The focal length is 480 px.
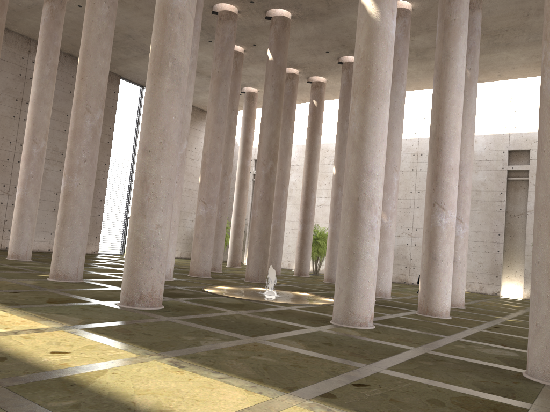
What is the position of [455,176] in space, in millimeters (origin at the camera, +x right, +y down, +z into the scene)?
(4659, -771, 12314)

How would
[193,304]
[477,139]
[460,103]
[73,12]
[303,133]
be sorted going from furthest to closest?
[303,133], [477,139], [73,12], [460,103], [193,304]

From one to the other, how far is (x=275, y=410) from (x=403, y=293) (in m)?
16.0

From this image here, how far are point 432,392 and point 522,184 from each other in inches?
857

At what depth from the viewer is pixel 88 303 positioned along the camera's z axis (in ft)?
29.3

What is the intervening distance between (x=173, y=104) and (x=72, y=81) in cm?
1908

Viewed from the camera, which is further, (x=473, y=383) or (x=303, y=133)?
(x=303, y=133)

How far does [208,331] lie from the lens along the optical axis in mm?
7271

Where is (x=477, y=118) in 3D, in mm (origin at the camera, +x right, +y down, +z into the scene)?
(10730, -4619, 25206)

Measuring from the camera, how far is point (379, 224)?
370 inches

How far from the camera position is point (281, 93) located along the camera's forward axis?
1829 cm

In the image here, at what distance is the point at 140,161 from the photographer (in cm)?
917

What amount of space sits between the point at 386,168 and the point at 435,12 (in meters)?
6.23

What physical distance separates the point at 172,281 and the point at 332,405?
11.3 meters

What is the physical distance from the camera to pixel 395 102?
54.9 feet

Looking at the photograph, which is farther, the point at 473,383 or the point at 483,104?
the point at 483,104

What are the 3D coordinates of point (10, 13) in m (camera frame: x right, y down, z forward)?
(-11.65, -8.50, 20.97)

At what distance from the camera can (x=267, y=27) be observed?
65.5 feet

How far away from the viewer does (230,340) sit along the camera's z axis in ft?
22.2

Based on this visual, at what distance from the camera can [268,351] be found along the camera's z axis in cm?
630

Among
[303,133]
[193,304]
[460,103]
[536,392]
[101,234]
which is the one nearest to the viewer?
[536,392]

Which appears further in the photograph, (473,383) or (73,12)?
(73,12)

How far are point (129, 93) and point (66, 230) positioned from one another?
18.4 metres
